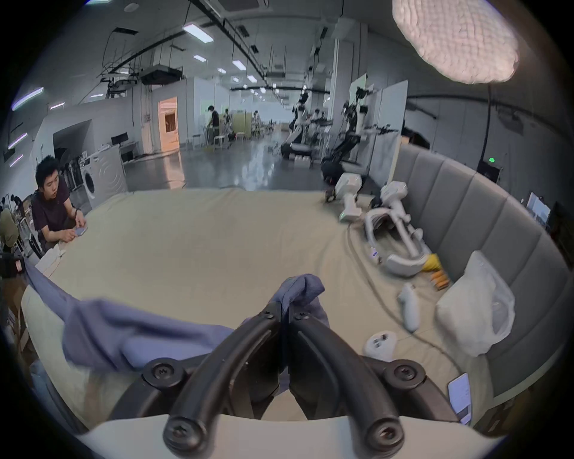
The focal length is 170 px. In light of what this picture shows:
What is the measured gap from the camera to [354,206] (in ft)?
2.150

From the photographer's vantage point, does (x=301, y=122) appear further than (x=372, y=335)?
Yes

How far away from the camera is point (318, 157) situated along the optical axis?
381.8 cm

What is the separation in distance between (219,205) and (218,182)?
6.319ft

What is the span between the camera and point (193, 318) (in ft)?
0.994

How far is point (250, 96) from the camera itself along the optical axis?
512.3 cm

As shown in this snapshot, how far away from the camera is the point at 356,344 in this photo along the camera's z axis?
11.15 inches

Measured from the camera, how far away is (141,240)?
1.584ft

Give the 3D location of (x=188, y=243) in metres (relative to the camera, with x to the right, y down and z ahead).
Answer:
(-0.326, 0.045, 0.502)

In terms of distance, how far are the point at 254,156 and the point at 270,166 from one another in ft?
3.397

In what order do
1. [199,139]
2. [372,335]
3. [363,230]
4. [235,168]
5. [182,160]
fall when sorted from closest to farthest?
[372,335]
[363,230]
[235,168]
[182,160]
[199,139]

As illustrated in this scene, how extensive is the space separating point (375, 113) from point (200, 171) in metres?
3.534

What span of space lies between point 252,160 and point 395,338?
383.7 centimetres

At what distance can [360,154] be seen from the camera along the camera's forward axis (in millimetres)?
3297

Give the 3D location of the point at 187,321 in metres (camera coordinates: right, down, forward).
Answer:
(-0.217, 0.201, 0.294)

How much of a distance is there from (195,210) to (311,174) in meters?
2.450

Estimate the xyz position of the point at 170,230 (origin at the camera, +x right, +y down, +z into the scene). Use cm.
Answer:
(-44.2, 0.2, 54.5)

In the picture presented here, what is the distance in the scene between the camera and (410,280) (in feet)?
1.370

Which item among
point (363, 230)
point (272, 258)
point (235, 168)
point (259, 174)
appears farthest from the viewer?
point (235, 168)

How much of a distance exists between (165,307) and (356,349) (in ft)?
1.440

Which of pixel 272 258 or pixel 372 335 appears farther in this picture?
pixel 272 258

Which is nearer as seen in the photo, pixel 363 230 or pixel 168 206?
pixel 363 230

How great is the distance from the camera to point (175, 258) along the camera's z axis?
439mm
